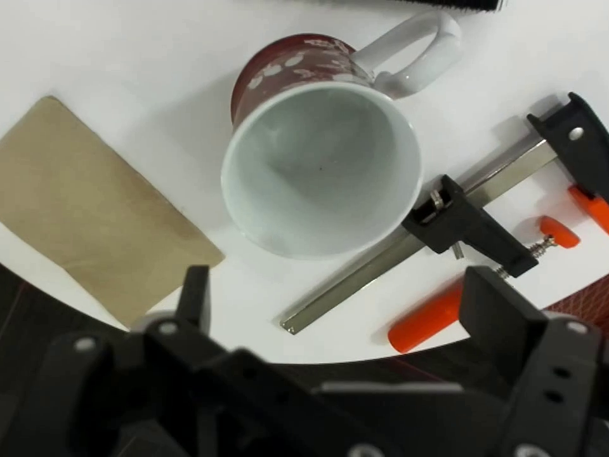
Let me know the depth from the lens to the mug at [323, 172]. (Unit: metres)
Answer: Along the camera's viewing axis, the mug at [323, 172] is 0.282 m out.
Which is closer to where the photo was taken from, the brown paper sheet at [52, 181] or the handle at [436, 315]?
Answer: Between the brown paper sheet at [52, 181] and the handle at [436, 315], the lens is nearest to the brown paper sheet.
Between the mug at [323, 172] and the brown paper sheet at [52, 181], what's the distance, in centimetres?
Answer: Measured in 3D, the distance from the mug at [323, 172] to the brown paper sheet at [52, 181] is 17.7 cm.
